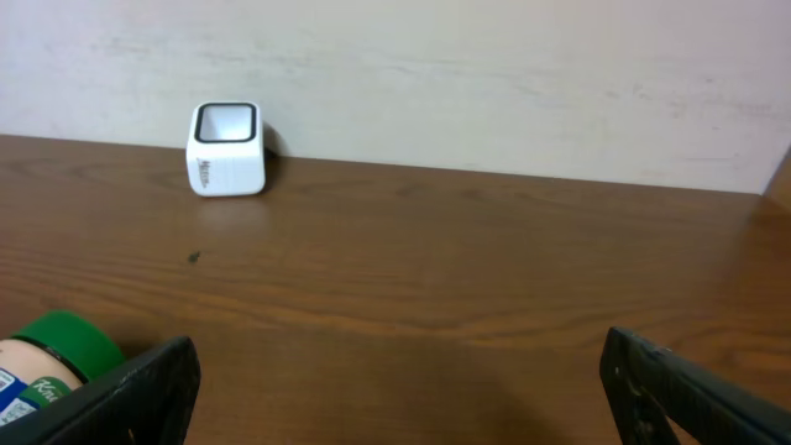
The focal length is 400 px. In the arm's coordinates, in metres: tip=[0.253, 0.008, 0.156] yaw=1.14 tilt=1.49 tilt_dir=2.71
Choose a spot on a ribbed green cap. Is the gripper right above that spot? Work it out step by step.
Ribbed green cap: at (62, 331)
Going straight down, the gripper lands: below the image
Gap right in the image ~ -0.181 m
Gap up in the image ~ 0.097 m
Image right, in the arm's axes = (cos(yaw), sin(yaw)) = (cos(1.14), sin(1.14)) = (0.418, 0.909)
Image up, in the arm's axes = (-sin(yaw), cos(yaw)) = (-0.909, 0.418)
Move = gap right * image right + gap up * image up = -0.181 * (0.418, 0.909) + 0.097 * (-0.909, 0.418) = (-0.164, -0.124) m
New position = tip + move = (0.253, 0.008) + (-0.164, -0.124) = (0.089, -0.116) m
Distance to move = sqrt((-0.164)**2 + (-0.124)**2) = 0.206 m
Lined up (within 0.02 m)? 0.206 >= 0.02, so no
